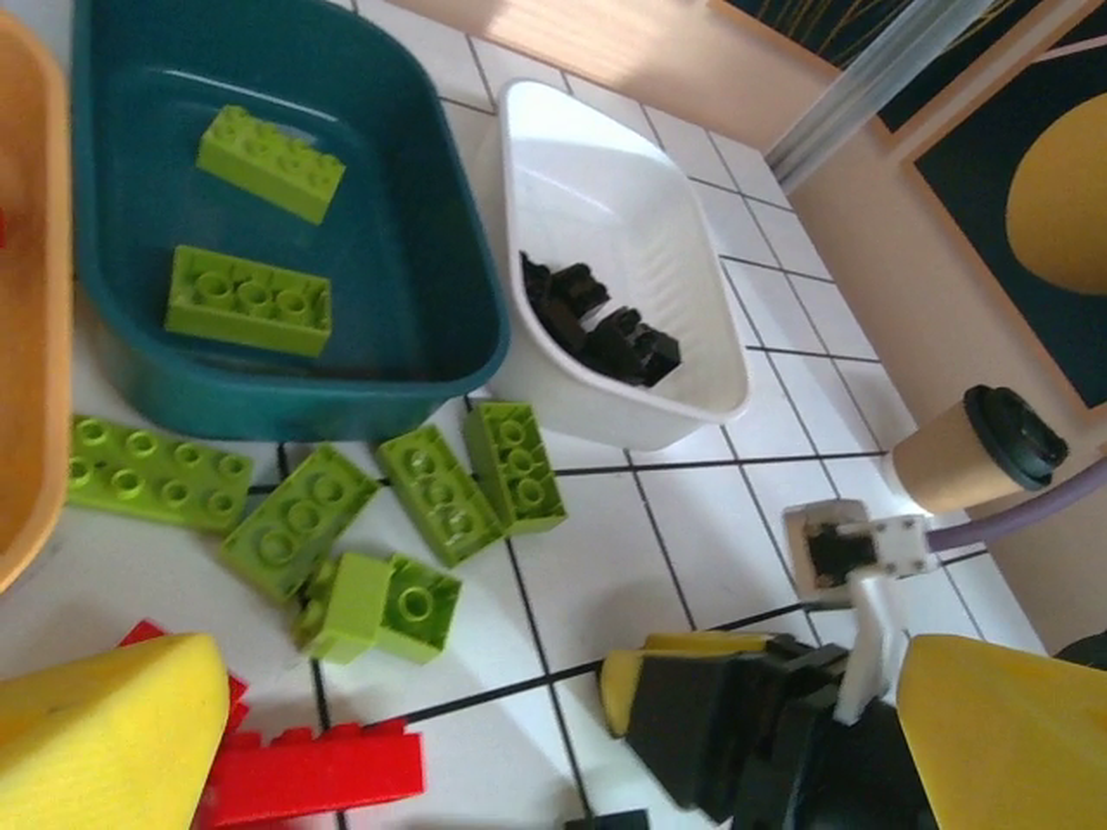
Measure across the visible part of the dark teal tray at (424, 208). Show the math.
True size ≈ 16.6 cm
Opposite edges: (75, 221), (479, 221)
Size in pixels = 479 - 75 = 404 px
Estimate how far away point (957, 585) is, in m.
0.544
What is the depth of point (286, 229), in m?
0.348
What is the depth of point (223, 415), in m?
0.249
